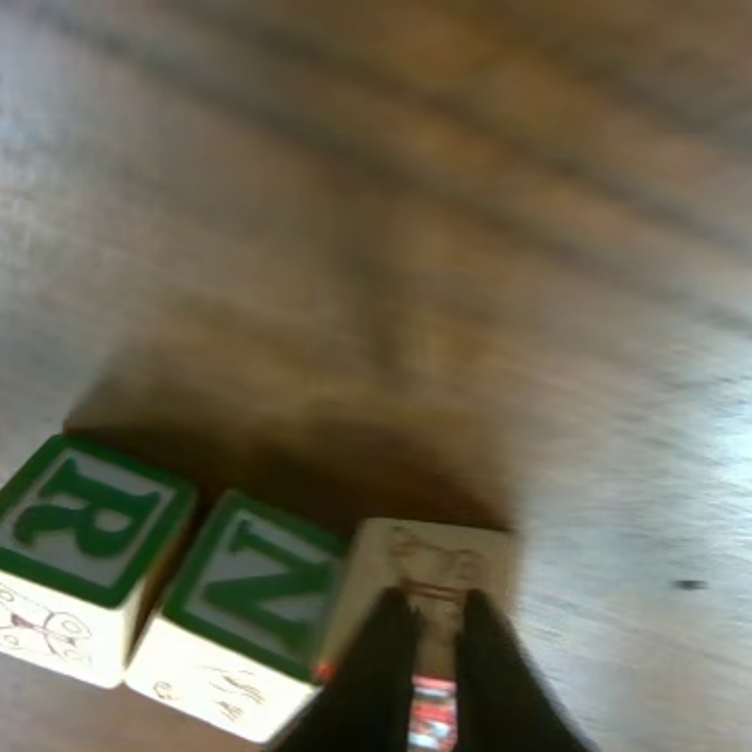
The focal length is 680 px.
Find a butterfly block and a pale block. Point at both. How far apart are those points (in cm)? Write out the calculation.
Butterfly block: at (63, 552), depth ~ 11.4 cm
Pale block: at (433, 560), depth ~ 11.7 cm
Gap across the image ~ 6.2 cm
Depth gap = 11.7 - 11.4 = 0.3 cm
Distance = sqrt(gap across the image**2 + depth gap**2) = sqrt(6.2**2 + 0.3**2) = 6.2 cm
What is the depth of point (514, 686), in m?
0.07
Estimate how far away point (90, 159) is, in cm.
9.5
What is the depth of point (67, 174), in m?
0.10
